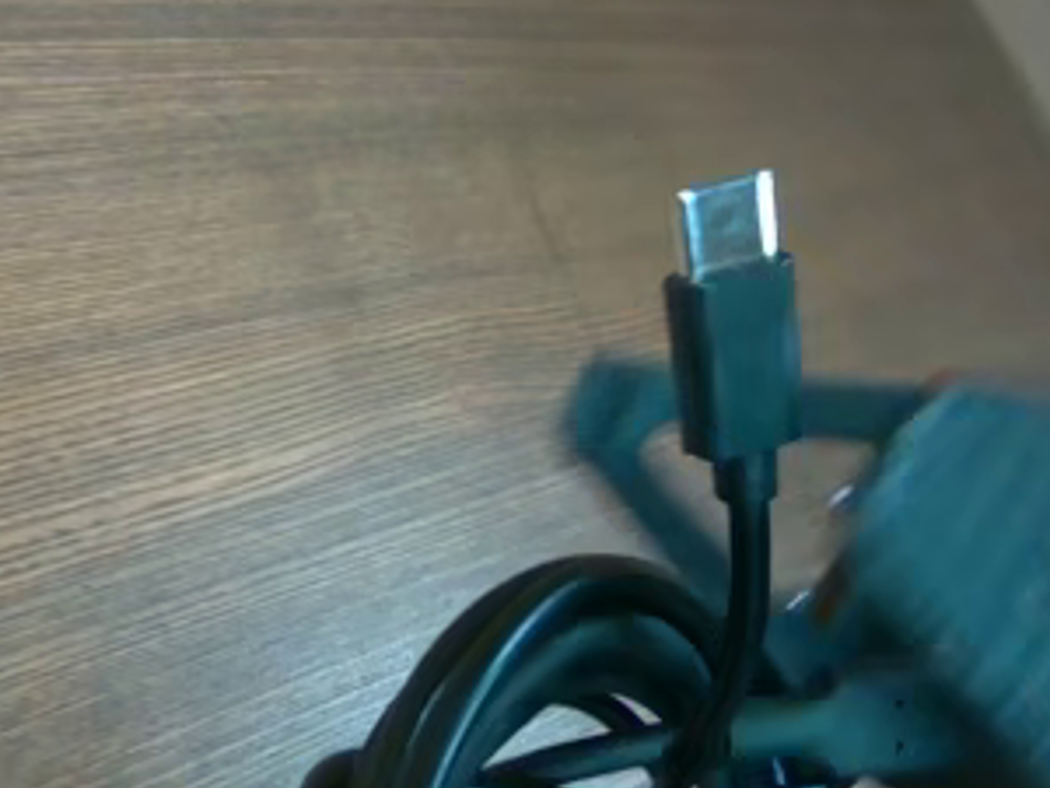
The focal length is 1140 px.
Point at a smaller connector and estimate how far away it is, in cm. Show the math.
Position in the image: (729, 295)
Edge pixels: (722, 182), (743, 462)
Span in pixels = √((743 - 722)² + (462 - 182)²) = 281 px
Physical span ≈ 2.9 cm
Distance = focal length × physical span / span in pixels = 1140 × 2.9 / 281 = 11.8 cm
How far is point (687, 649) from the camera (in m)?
0.123
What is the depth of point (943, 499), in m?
0.089
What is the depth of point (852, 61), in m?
0.594
